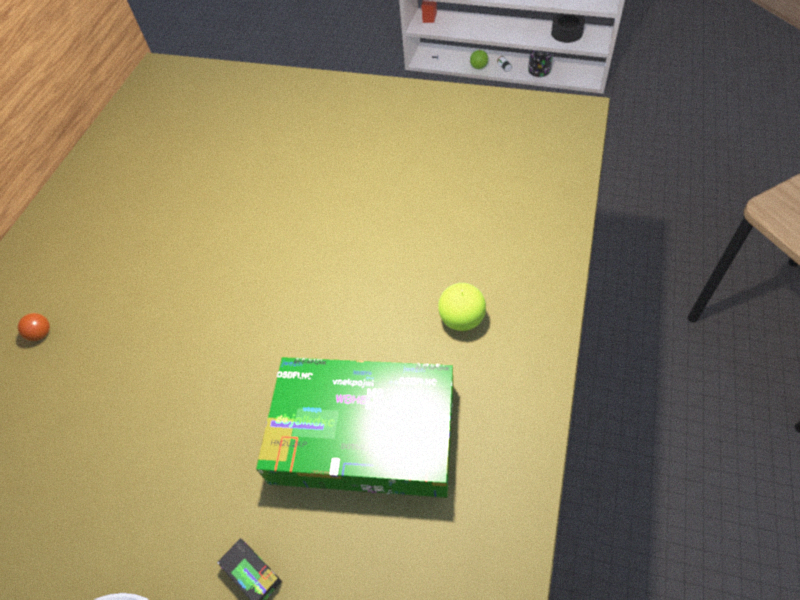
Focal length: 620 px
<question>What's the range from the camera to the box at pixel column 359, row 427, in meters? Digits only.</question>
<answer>0.775</answer>
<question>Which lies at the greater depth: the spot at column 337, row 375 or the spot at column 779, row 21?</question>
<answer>spot at column 779, row 21</answer>
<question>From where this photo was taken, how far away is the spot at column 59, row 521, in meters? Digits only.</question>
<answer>0.801</answer>
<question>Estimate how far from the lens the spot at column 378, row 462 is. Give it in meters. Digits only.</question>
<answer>0.748</answer>
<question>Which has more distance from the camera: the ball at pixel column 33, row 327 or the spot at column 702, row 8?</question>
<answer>spot at column 702, row 8</answer>
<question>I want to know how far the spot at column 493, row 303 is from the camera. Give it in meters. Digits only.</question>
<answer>0.934</answer>
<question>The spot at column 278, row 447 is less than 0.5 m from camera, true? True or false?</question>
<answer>False</answer>
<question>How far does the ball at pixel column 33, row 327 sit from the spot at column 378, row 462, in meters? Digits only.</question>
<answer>0.580</answer>
